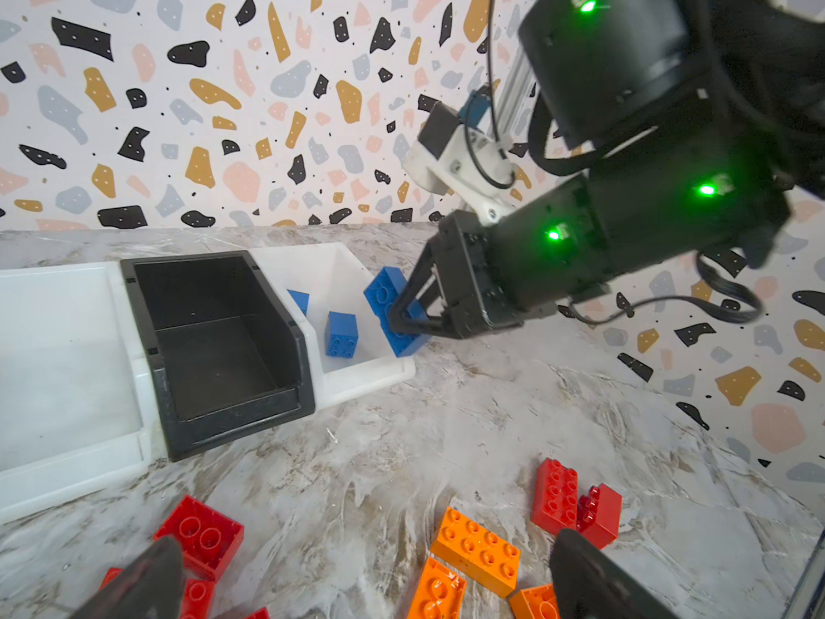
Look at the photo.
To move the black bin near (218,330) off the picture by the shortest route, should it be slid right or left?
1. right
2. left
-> 2
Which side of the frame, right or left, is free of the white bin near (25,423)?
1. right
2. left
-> 1
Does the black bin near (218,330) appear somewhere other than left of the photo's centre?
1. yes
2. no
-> 2
